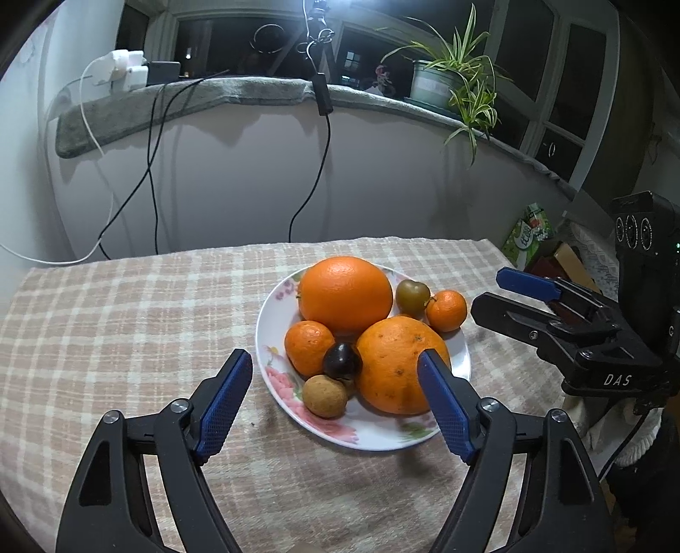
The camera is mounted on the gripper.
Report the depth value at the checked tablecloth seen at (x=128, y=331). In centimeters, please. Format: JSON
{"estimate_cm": 18.0}
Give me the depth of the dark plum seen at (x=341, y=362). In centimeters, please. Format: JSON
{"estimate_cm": 15.1}
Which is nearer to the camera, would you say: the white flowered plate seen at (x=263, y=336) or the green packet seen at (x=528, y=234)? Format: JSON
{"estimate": "white flowered plate"}
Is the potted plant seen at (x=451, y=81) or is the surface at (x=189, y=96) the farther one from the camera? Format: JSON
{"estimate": "potted plant seen at (x=451, y=81)"}
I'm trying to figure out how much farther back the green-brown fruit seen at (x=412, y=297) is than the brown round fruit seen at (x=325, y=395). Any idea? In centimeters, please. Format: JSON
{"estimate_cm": 8.2}
